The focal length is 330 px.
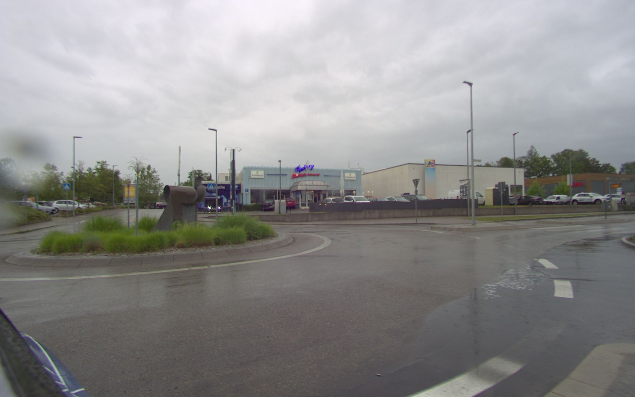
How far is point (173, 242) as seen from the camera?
11.1m

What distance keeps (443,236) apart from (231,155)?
76.1 ft

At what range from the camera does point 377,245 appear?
11149 mm

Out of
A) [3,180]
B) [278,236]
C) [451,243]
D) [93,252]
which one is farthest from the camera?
[3,180]

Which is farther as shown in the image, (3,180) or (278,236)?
(3,180)

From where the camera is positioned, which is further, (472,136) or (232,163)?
(232,163)

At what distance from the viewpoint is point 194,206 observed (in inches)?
571

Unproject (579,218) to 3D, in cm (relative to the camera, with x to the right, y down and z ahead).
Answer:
(1578, 122, 1947)

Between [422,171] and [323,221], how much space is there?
29656 millimetres

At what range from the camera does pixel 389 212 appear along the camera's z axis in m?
30.6

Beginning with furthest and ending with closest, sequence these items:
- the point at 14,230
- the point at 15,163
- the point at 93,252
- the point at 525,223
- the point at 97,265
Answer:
1. the point at 15,163
2. the point at 14,230
3. the point at 525,223
4. the point at 93,252
5. the point at 97,265

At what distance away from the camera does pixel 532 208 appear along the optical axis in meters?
34.2

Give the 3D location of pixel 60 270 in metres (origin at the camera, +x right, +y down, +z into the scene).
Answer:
(-6.13, 1.72, 8.03)

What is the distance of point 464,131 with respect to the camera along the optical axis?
63.3 ft

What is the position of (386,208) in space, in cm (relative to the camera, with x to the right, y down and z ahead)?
(690, 105, 3062)

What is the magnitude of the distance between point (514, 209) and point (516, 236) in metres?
24.2

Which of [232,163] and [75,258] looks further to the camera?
[232,163]

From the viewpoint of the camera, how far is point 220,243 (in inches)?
433

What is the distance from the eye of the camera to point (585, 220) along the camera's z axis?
19.2 m

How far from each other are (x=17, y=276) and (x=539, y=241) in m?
15.1

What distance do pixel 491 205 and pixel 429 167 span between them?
17.4 meters

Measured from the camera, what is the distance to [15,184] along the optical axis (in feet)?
179

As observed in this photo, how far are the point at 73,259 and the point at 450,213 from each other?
99.5 ft
